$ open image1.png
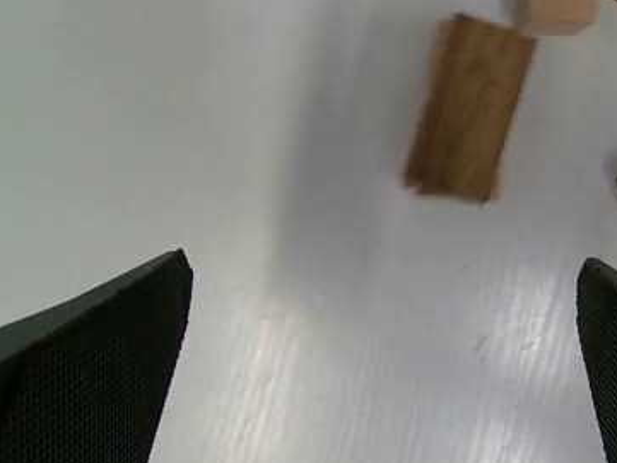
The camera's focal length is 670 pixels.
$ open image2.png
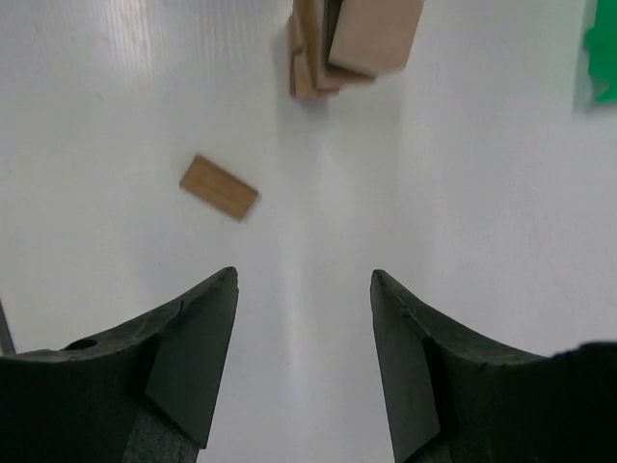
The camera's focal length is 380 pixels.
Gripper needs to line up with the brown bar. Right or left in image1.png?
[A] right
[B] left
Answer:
A
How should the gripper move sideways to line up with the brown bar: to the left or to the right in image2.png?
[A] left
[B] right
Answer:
A
